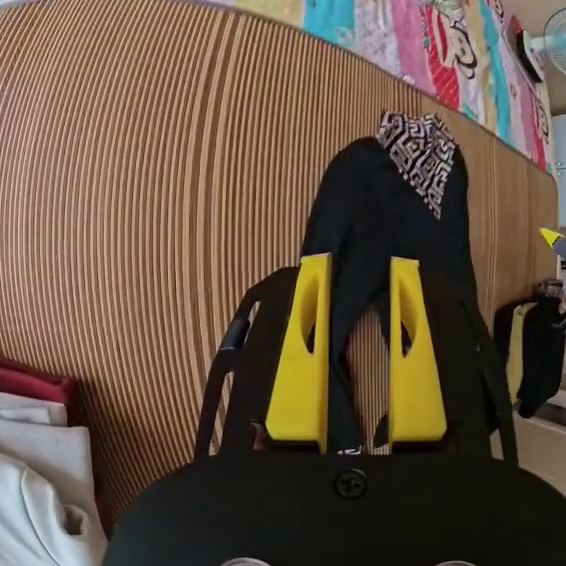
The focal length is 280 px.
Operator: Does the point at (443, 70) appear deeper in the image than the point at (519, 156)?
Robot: no
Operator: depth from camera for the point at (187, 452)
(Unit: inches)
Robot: 12.2 inches
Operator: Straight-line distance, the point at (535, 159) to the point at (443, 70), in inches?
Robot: 21.2 inches
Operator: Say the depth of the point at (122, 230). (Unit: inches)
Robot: 10.6 inches
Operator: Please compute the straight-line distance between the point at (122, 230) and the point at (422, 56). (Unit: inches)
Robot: 23.7 inches
